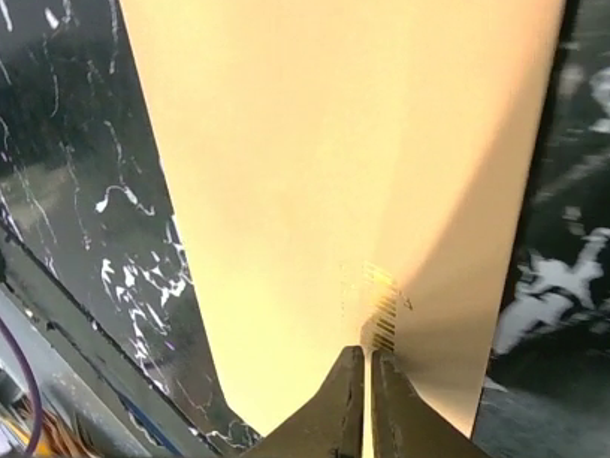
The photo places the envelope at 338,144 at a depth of 12 cm.
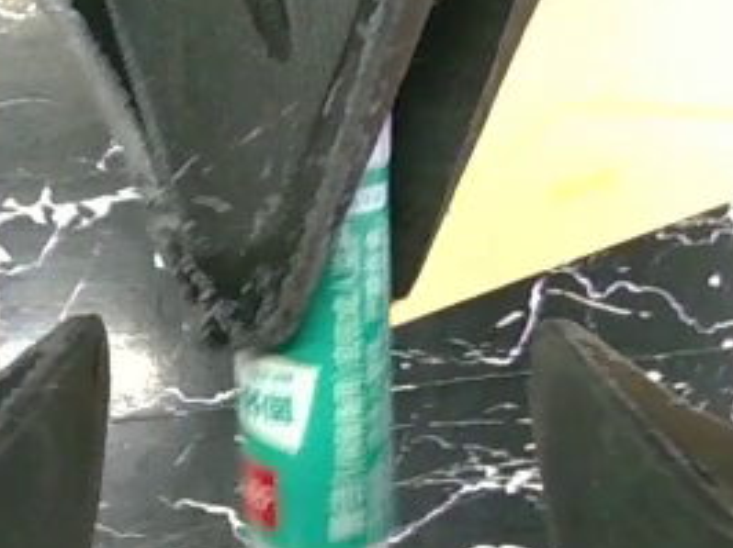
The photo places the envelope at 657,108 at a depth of 44 cm.
